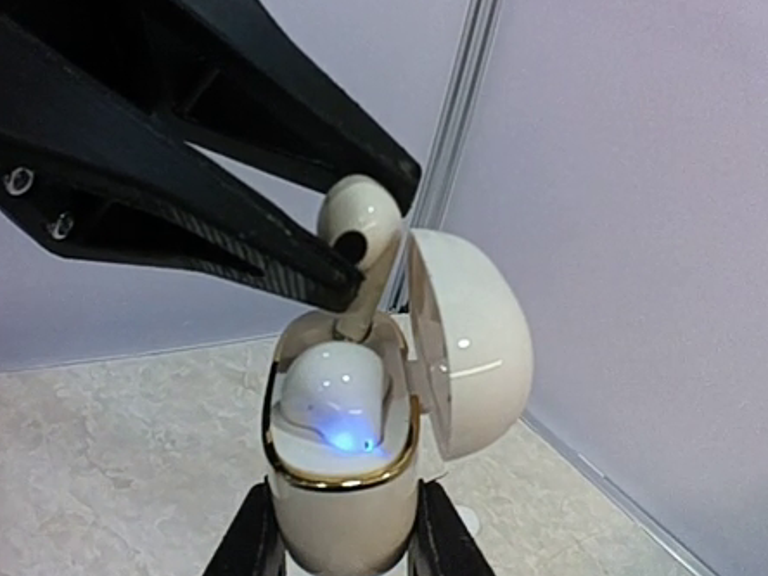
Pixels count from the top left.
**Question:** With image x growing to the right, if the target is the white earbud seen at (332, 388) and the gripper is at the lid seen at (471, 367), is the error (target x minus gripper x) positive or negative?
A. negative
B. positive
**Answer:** A.

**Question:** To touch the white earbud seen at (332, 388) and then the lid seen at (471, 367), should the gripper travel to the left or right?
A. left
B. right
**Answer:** B.

